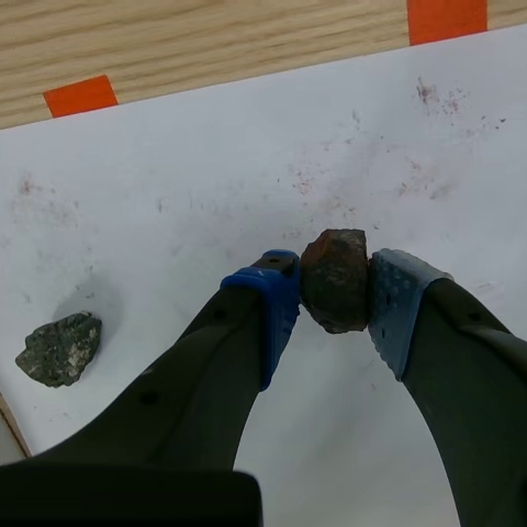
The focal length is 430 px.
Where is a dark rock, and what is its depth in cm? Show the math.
Pixel: (59, 348)
Edge pixels: (37, 380), (84, 311)
Size in pixels = sqrt((84 - 37)**2 + (380 - 311)**2) = 83 px
Actual size ~ 2.5 cm
Distance = focal length * actual size / size in pixels = 430 * 2.5 / 83 = 13.0 cm
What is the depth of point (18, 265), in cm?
14.2
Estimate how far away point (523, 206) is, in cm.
12.9
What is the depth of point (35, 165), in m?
0.129
